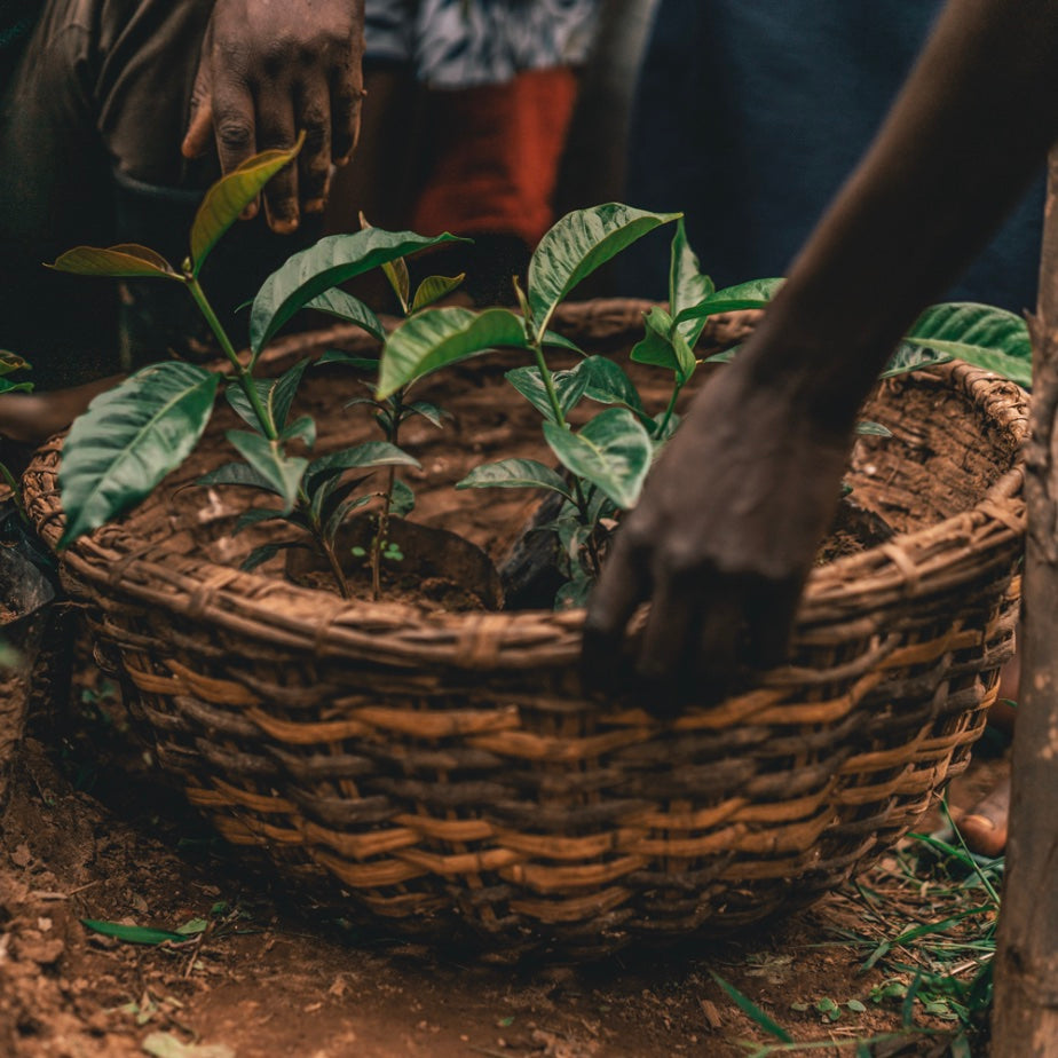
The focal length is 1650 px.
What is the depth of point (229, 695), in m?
0.81
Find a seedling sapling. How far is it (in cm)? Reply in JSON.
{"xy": [190, 391], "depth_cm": 83.2}
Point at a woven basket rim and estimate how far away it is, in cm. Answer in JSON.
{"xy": [522, 629], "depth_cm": 75.3}
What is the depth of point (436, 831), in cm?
80.8
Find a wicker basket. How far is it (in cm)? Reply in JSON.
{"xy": [514, 721], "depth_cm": 77.6}
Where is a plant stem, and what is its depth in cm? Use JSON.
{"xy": [267, 426], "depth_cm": 86.4}
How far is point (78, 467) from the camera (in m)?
0.77
